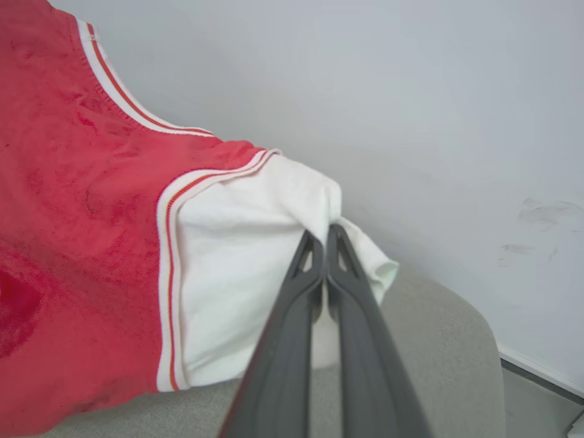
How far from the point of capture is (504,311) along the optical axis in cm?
61.7

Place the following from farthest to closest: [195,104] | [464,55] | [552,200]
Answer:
[195,104] > [552,200] > [464,55]

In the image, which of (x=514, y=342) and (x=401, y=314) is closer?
(x=401, y=314)

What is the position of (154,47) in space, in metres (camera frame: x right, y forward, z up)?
(-0.232, 0.512, 0.291)

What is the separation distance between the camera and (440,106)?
1.319 feet

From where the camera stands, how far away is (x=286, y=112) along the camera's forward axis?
1.642 ft

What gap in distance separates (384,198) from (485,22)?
0.297 metres

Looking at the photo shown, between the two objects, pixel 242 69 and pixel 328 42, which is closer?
pixel 328 42

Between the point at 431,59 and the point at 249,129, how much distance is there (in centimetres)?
32.0

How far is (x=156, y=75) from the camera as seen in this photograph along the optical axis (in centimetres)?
54.9

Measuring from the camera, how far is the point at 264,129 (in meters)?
0.538

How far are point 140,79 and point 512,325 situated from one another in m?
0.944

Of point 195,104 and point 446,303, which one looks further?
point 195,104

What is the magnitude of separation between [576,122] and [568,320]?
1.527 ft

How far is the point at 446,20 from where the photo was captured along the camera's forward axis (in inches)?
13.31

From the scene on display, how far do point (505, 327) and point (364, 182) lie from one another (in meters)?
0.508

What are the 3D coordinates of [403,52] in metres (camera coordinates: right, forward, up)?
(0.148, 0.377, 0.223)

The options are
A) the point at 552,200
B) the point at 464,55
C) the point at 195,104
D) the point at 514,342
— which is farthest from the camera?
the point at 514,342

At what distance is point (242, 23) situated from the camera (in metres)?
0.433

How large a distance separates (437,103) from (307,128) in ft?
0.681

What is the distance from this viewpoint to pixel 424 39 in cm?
35.9

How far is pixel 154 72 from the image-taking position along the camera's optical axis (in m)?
0.546

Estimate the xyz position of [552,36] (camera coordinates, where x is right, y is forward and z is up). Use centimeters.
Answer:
(30.5, 30.5, 21.5)
